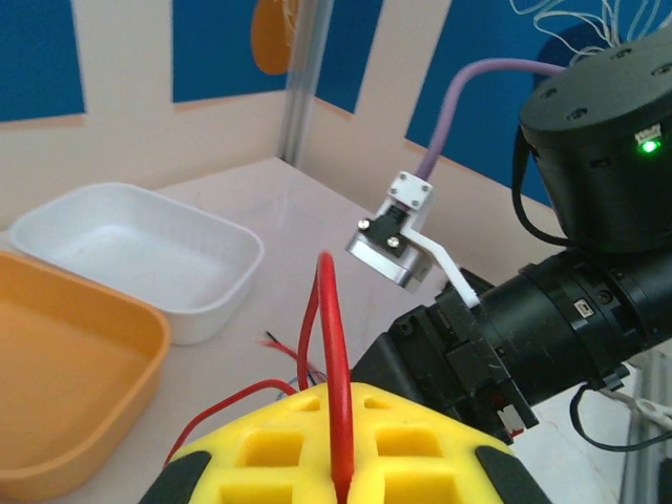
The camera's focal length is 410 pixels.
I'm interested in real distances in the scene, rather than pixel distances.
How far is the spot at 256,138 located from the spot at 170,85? 0.221 meters
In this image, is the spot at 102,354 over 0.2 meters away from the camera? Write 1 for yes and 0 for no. 1
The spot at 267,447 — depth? 0.072 meters
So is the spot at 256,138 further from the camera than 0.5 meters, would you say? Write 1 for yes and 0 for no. 1
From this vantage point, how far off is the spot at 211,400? 0.387 meters
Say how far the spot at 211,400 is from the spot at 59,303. 0.178 meters
